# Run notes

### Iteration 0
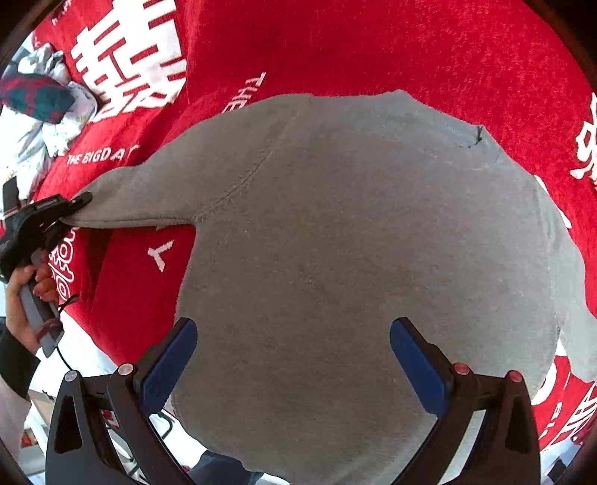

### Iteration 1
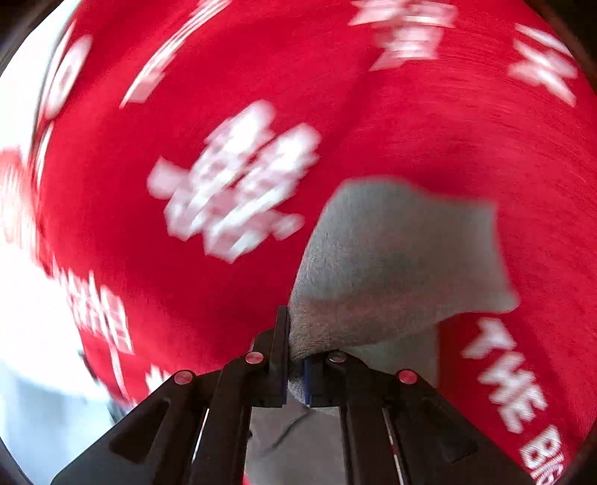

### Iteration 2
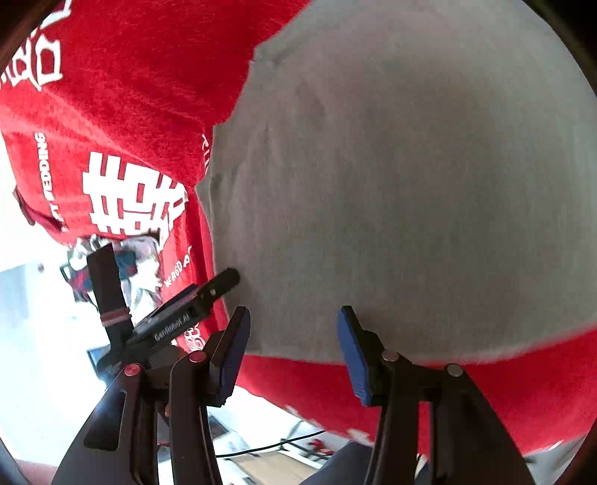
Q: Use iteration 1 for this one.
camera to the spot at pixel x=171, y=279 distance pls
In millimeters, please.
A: The depth is 342 millimeters.
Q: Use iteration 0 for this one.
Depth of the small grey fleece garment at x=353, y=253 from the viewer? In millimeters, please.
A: I'd say 178 millimeters.
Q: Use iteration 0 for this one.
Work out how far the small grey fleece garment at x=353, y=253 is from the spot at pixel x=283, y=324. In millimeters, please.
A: They're about 78 millimeters apart.
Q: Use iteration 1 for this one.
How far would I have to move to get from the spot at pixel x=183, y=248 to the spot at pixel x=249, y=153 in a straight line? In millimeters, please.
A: About 168 millimeters apart.
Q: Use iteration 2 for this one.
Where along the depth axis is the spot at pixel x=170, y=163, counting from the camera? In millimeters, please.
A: Estimated at 352 millimeters.
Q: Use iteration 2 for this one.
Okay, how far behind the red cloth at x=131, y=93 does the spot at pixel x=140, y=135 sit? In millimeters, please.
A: Approximately 83 millimeters.
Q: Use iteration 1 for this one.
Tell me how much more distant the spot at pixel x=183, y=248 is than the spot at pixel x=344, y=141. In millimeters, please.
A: Around 61 millimeters, I think.
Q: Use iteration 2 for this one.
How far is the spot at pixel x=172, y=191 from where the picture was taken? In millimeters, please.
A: 484 millimeters.
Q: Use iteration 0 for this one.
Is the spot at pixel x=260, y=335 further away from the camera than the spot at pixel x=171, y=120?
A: no
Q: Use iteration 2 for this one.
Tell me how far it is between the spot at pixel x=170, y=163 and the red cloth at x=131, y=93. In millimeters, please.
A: That's roughly 172 millimeters.
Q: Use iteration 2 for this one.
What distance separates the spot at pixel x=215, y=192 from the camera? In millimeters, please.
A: Somewhere near 223 millimeters.
